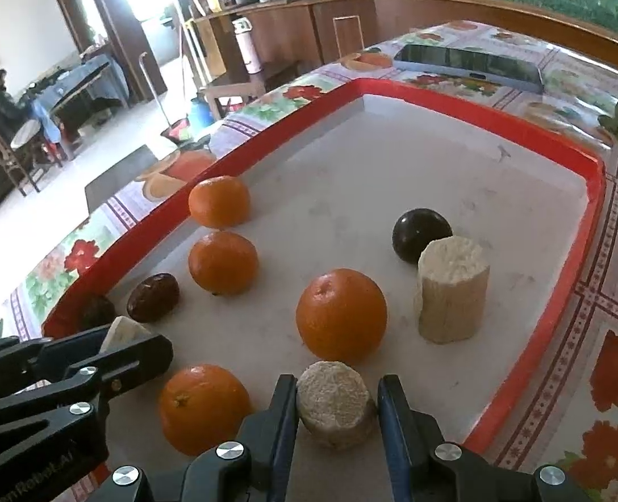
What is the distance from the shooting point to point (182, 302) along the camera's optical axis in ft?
0.588

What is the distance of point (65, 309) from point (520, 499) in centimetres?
22.8

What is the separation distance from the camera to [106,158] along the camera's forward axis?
7.898 ft

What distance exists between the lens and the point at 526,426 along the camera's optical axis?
4.08 inches

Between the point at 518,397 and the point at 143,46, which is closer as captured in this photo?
the point at 518,397

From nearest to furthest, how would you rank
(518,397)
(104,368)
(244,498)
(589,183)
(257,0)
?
(244,498), (518,397), (104,368), (589,183), (257,0)

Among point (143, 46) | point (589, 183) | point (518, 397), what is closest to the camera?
point (518, 397)

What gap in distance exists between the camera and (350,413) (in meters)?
0.102

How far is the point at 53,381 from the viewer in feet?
0.393

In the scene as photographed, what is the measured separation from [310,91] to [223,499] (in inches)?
13.22

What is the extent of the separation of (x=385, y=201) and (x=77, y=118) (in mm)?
4110

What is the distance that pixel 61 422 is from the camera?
2.73 inches

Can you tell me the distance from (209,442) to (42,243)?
250.6 centimetres

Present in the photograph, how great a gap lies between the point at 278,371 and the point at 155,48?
4.510 metres

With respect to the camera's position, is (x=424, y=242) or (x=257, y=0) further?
(x=257, y=0)

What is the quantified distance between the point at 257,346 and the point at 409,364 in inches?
2.66

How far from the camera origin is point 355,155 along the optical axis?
9.22 inches

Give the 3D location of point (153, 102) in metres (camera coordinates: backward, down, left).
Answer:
(-3.017, -1.509, 1.546)

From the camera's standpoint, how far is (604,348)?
0.112 m

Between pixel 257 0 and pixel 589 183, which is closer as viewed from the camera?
pixel 589 183

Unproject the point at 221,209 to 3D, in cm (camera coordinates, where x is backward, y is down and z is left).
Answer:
(-19.4, -2.4, 5.0)

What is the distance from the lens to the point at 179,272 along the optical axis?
19.5 cm

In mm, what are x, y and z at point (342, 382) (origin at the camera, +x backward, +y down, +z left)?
(-109, 43, -11)
